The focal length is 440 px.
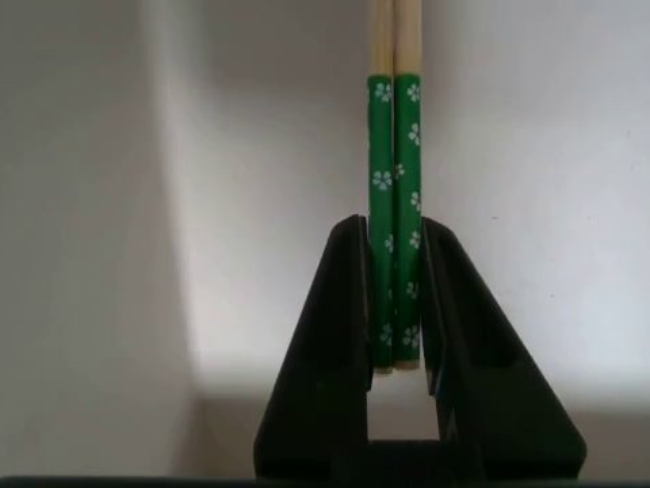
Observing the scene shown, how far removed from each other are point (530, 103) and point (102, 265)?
17.7 centimetres

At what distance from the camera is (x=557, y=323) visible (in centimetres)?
21.2

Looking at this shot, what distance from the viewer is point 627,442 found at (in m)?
0.239

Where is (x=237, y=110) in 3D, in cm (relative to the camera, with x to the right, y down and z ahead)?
(-3.7, -5.7, 19.1)

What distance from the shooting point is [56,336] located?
142 millimetres

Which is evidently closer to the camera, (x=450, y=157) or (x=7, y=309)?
(x=7, y=309)

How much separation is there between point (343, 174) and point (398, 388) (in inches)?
4.25

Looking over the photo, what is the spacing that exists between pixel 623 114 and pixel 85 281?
0.216 meters

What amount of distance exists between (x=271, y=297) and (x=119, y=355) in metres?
0.073

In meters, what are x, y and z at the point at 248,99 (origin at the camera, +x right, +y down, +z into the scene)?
(-0.032, -0.061, 0.189)

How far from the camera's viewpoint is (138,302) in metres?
0.184

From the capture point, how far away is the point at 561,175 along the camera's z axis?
7.33 inches

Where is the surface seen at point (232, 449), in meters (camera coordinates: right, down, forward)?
(-0.053, 0.118, 0.257)

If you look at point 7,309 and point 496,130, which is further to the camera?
point 496,130

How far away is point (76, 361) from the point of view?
0.151 m

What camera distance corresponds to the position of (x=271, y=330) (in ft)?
0.758

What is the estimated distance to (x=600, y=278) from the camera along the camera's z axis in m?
0.202

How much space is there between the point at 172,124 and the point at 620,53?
0.613 ft

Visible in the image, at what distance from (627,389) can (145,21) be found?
0.944 feet

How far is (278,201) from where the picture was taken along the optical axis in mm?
205

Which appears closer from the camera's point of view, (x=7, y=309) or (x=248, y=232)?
(x=7, y=309)
